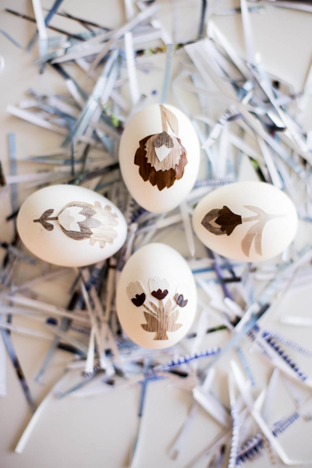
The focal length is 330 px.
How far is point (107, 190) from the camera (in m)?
0.21
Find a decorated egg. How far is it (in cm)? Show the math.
Location: (159, 157)
Endpoints: (158, 212), (159, 105)
Span in pixels = √((159 − 158)² + (212 − 105)²) = 107 px
Actual span ≈ 5.5 cm
Depth = focal length × actual span ÷ span in pixels = 330 × 5.5 ÷ 107 = 17.0 cm
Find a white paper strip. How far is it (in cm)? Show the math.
Location: (132, 69)
Endpoints: (127, 32), (135, 105)
Span in pixels = √((135 − 127)² + (105 − 32)²) = 73 px
Actual span ≈ 4.4 cm
Depth = focal length × actual span ÷ span in pixels = 330 × 4.4 ÷ 73 = 19.9 cm
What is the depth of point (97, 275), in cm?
21.1
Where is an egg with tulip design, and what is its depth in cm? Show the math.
Location: (71, 226)
Endpoints: (17, 218), (125, 233)
Span in pixels = √((125 − 17)² + (233 − 218)²) = 109 px
Actual span ≈ 5.7 cm
Depth = focal length × actual span ÷ span in pixels = 330 × 5.7 ÷ 109 = 17.3 cm
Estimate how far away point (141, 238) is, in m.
0.21
